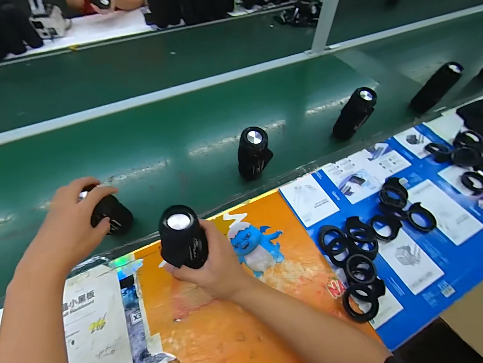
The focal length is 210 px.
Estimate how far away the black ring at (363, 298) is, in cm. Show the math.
Opposite edges: (359, 284), (359, 323)
True size ≈ 7.3 cm
Apparent size = 323 - 284 = 39 px
Distance = focal length · true size / apparent size = 210 · 7.3 / 39 = 39.3 cm
